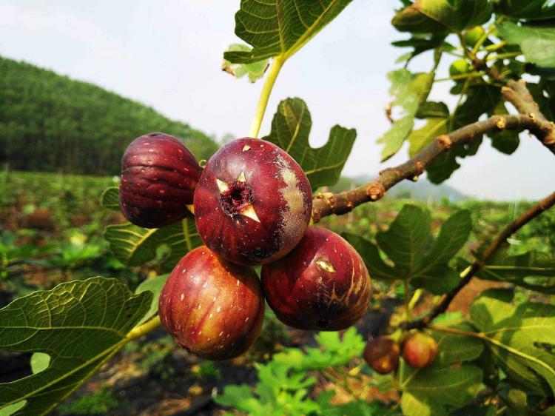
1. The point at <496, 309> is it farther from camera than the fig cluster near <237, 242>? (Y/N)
Y
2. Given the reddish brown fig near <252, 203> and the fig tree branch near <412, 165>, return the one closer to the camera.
the reddish brown fig
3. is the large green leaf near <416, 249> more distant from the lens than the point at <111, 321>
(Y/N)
Y
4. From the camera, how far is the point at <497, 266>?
33.4 cm
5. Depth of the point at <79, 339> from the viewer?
23.5 cm
